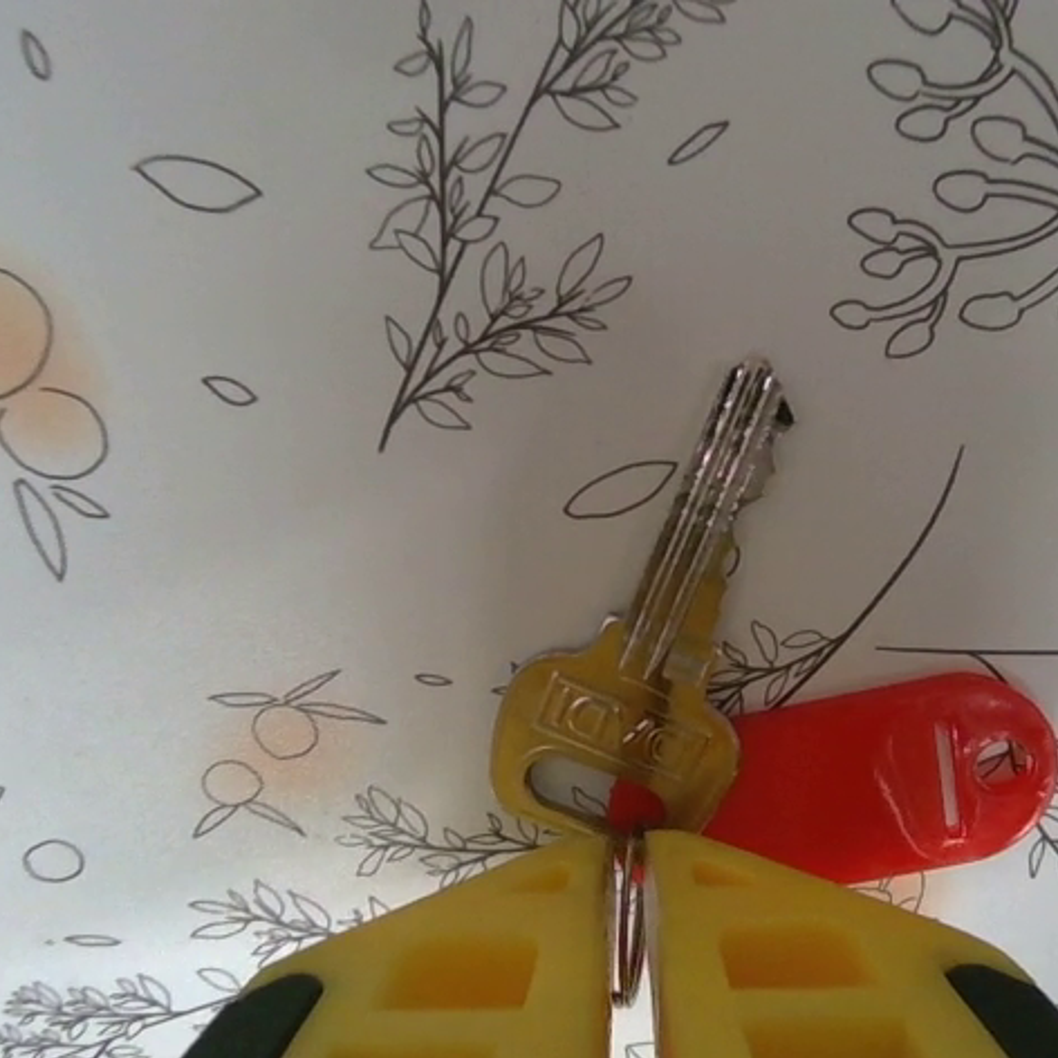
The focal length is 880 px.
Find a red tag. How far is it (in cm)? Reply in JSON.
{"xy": [861, 785], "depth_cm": 9.4}
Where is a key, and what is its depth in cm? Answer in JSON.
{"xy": [617, 707], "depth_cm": 9.0}
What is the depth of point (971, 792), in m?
0.09
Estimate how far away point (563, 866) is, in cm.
8.0
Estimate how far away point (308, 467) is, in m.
0.08
